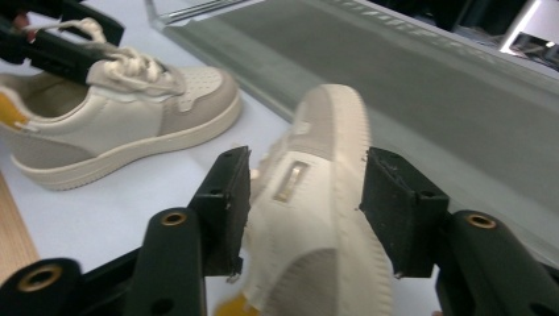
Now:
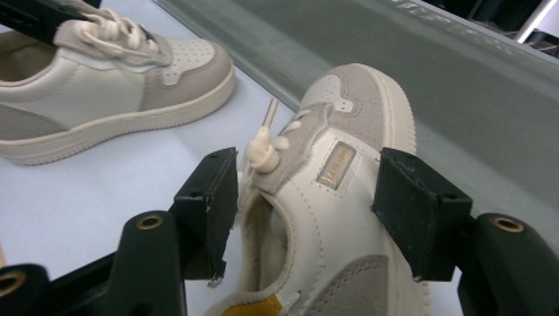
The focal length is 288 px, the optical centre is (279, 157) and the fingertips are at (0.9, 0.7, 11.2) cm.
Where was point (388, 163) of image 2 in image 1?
[373, 163]
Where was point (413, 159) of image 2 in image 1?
[397, 159]
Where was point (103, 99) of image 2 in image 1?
[127, 127]
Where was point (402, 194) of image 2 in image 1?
[385, 193]
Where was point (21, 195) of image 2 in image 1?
[57, 218]
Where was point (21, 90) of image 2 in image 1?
[60, 124]
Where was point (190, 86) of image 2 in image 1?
[202, 110]
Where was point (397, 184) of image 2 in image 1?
[381, 183]
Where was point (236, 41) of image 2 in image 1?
[239, 65]
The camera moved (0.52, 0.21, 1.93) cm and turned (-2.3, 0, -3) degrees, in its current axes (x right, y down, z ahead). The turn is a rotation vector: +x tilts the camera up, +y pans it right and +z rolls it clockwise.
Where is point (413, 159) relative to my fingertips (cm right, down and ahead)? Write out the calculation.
In image 1: (397, 159)
Lens distortion: too large to triangulate
Depth by eye: about 8.8 cm
Right of the camera = (x - centre x) * depth / focal length = (413 - 279) * 8.8 / 288 = 4.1 cm
Down from the camera = (y - centre y) * depth / focal length = (159 - 157) * 8.8 / 288 = 0.1 cm
Offset = (right, down, depth) - fingertips = (4.1, 0.1, 8.8) - (0.9, 0.7, 11.2) = (3.2, -0.6, -2.4) cm
Between the fingers? maybe
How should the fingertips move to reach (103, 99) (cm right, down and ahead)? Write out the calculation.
In image 1: (127, 127)
Lens distortion: small
With the camera's turn undone = (127, 127) rotated by (2.3, 0, 3) degrees = (128, 107)
Disparity in x = 128 - 103 = 25 px
Pixels from centre = 128 - 279 = -151 px
Depth = (focal length * move right - pixels from centre * move ahead) / disparity = (288 * 0.52 - (-151) * 1.93) / 25 = (149.76 - (-291.43)) / 25 = 441.19 / 25 = 17.6 cm
Right of the camera = (x - centre x) * depth / focal length = (103 - 279) * 17.6 / 288 = -10.8 cm
Down from the camera = (y - centre y) * depth / focal length = (99 - 157) * 17.6 / 288 = -3.5 cm
Offset = (right, down, depth) - fingertips = (-10.8, -3.5, 17.6) - (0.9, 0.7, 11.2) = (-11.7, -4.2, 6.4) cm
Between the fingers? no
